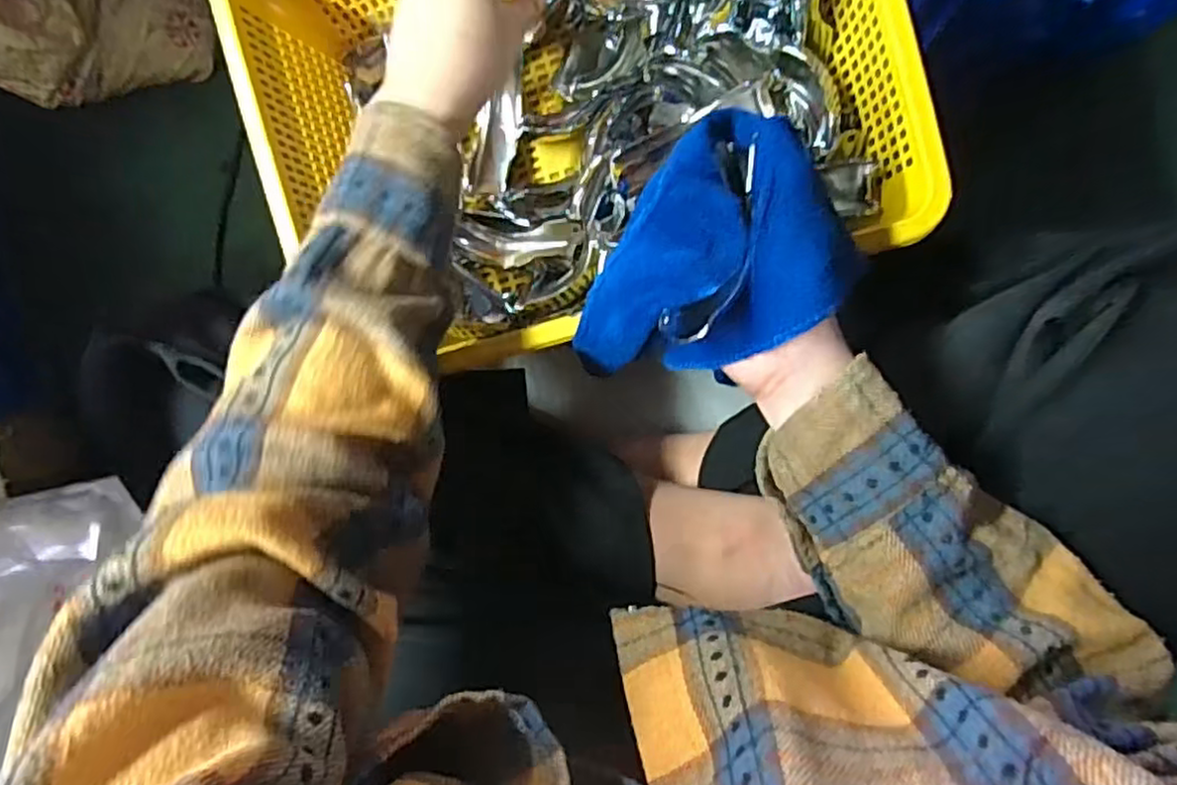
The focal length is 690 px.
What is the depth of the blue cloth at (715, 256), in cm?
36.4
